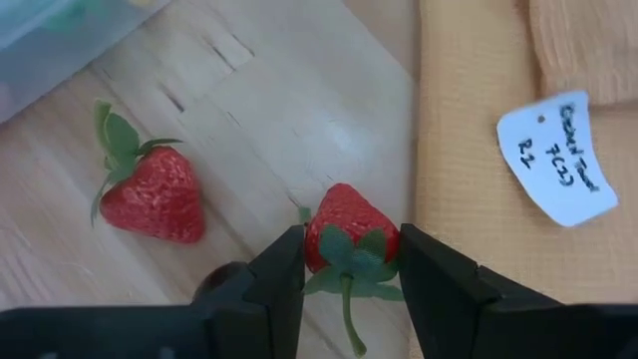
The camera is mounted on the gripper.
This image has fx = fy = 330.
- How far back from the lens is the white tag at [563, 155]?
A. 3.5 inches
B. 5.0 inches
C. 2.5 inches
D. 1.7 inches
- B.
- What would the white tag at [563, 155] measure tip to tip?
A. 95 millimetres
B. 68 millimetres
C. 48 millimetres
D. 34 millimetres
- C.
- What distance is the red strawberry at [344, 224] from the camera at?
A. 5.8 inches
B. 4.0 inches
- B.
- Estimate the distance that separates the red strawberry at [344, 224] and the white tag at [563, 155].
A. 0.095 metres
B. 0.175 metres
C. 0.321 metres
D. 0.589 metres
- A.
